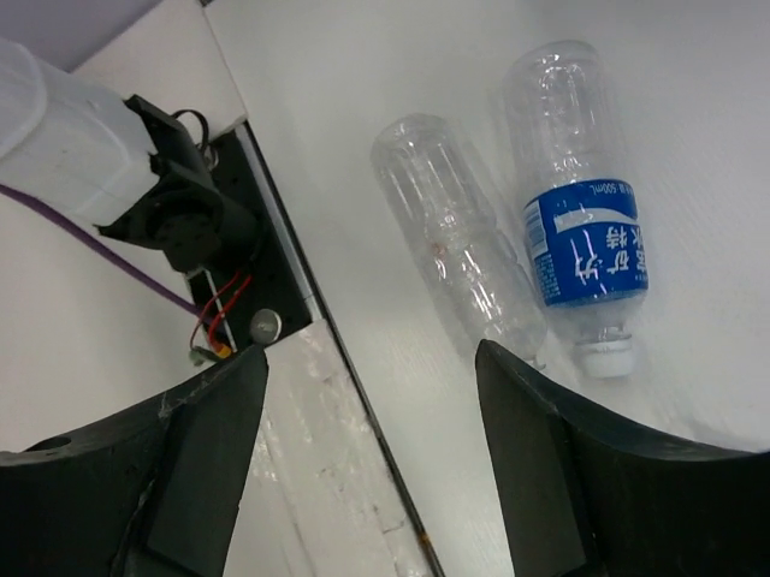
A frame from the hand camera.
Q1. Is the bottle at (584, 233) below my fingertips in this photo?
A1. no

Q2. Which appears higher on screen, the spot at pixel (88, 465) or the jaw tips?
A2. the jaw tips

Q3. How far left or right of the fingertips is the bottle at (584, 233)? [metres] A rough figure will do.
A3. 0.12 metres right

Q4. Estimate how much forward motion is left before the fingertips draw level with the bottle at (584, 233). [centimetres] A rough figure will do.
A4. 12 centimetres

